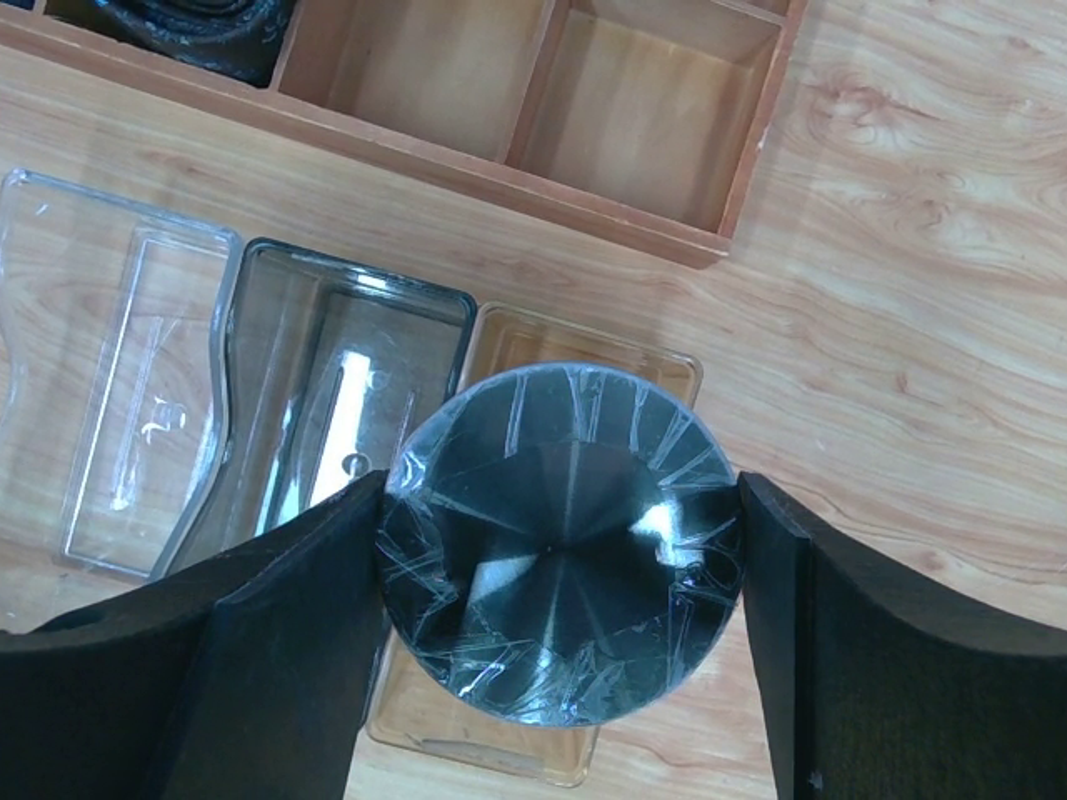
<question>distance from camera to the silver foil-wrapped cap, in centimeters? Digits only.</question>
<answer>13.1</answer>
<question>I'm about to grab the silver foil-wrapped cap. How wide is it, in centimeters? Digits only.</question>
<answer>6.6</answer>
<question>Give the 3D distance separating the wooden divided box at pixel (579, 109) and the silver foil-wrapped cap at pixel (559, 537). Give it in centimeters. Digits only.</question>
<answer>22.6</answer>
